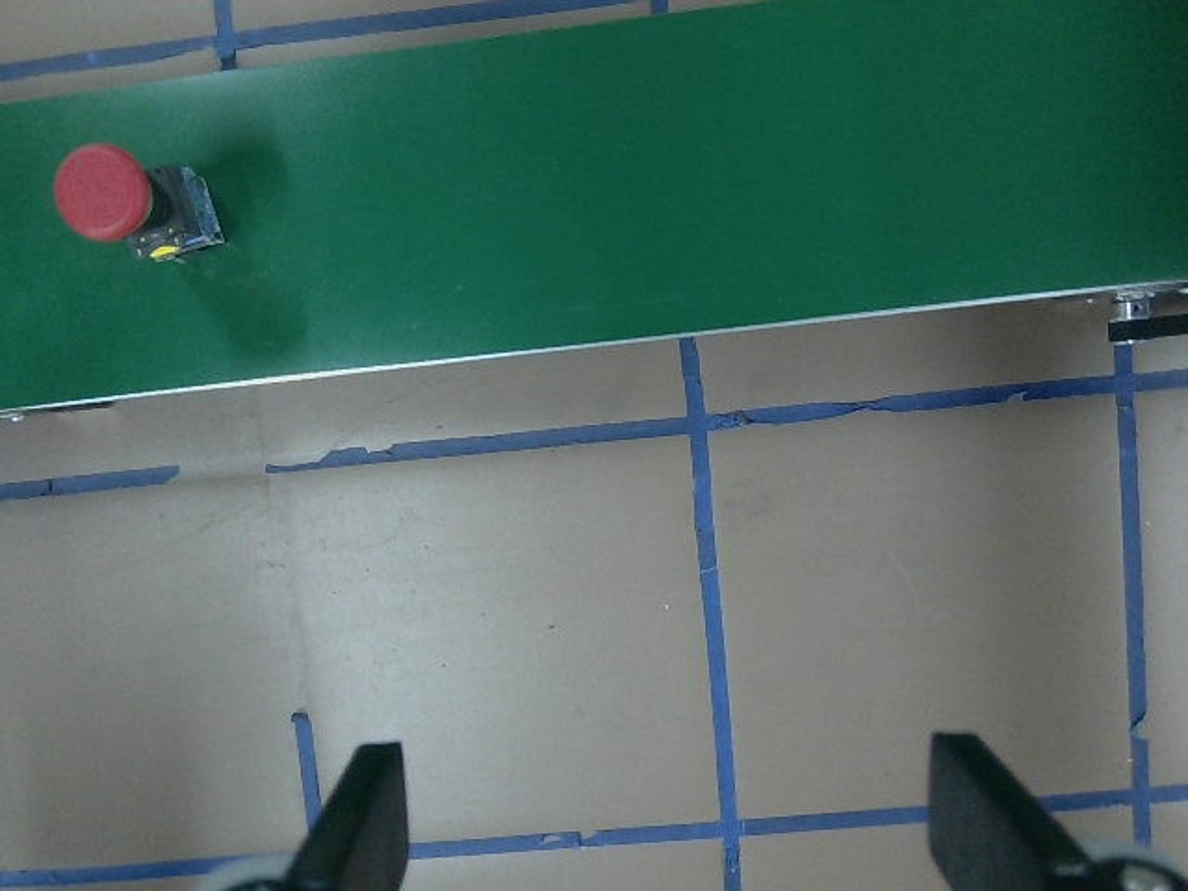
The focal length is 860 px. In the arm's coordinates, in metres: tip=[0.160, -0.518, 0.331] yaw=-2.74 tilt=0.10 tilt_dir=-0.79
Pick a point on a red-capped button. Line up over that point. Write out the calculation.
Red-capped button: at (101, 184)
Where the gripper would land: (644, 537)
Offset right in the picture ≈ -0.223 m
Offset up in the picture ≈ 0.169 m
Picture right, in the arm's axes = (cos(yaw), sin(yaw)) = (cos(-2.74), sin(-2.74)) = (-0.920, -0.391)
Picture up, in the arm's axes = (-sin(yaw), cos(yaw)) = (0.391, -0.920)
Move = offset right × picture right + offset up × picture up = -0.223 × (-0.920, -0.391) + 0.169 × (0.391, -0.920) = (0.271, -0.068) m
Goal = tip + move = (0.160, -0.518) + (0.271, -0.068) = (0.431, -0.586) m
Distance to move = √(0.271² + (-0.068)²) = 0.279 m
Lined up to begin with (within 0.02 m)? 0.279 ≥ 0.02, so no
